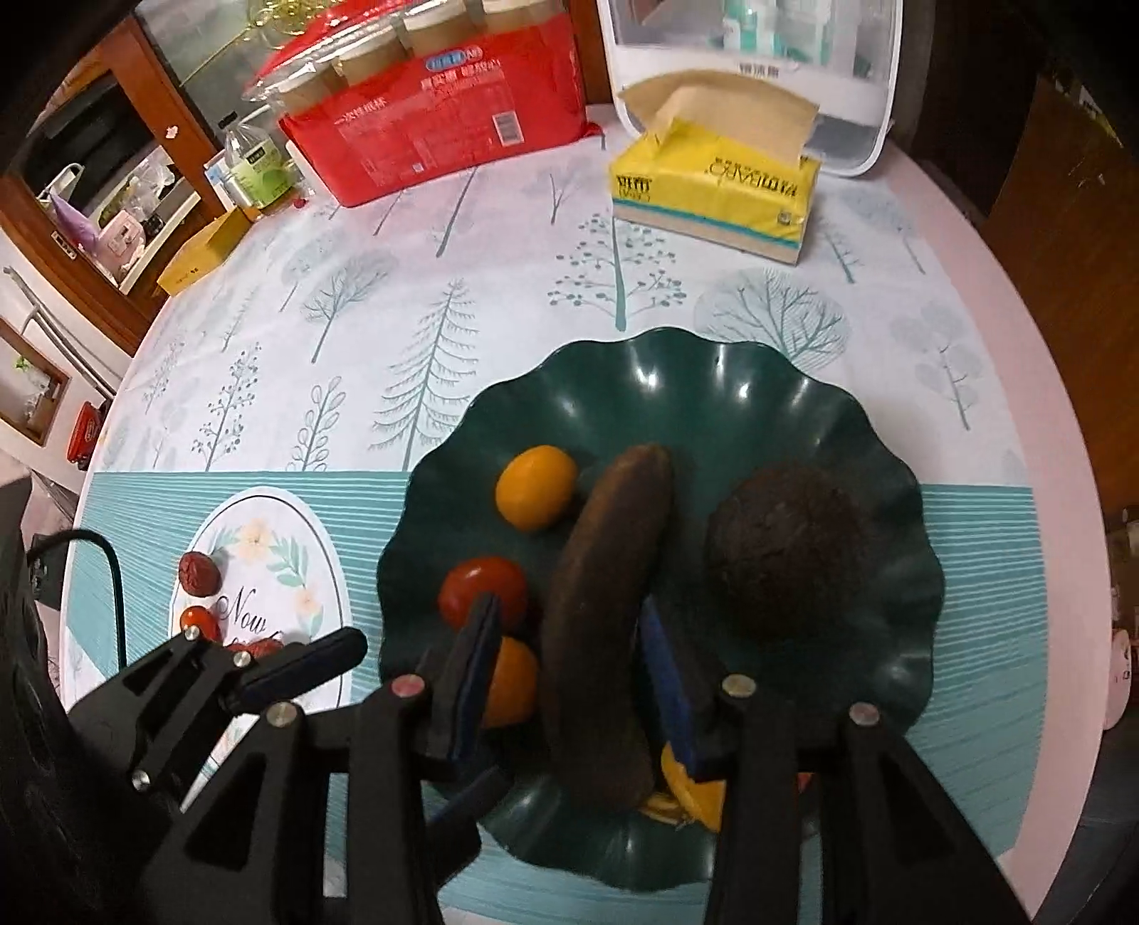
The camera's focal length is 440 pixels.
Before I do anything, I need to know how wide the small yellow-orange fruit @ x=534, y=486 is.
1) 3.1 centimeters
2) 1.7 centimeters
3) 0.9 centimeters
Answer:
1
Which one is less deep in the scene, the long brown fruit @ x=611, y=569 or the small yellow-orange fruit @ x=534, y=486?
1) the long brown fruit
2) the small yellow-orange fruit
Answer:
1
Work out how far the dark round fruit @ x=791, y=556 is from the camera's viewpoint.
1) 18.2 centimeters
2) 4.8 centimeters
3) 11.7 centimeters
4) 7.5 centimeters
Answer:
3
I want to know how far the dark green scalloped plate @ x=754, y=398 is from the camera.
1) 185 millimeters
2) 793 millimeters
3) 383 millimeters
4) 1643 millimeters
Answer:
1
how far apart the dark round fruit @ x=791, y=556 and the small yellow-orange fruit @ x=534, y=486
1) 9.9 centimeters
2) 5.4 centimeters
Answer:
1
